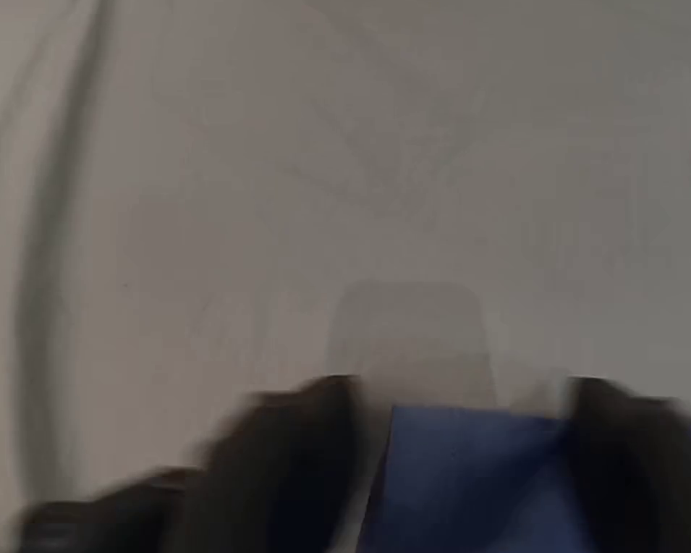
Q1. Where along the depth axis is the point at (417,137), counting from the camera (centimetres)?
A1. 15.8 centimeters.

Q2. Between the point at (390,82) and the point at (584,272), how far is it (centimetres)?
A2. 12.1 centimeters.

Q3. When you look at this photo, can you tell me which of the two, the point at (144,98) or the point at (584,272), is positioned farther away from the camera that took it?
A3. The point at (144,98).

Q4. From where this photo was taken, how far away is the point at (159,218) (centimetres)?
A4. 15.6 centimeters.

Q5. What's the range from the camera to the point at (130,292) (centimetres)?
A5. 14.3 centimeters.

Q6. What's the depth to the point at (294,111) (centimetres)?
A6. 17.2 centimeters.

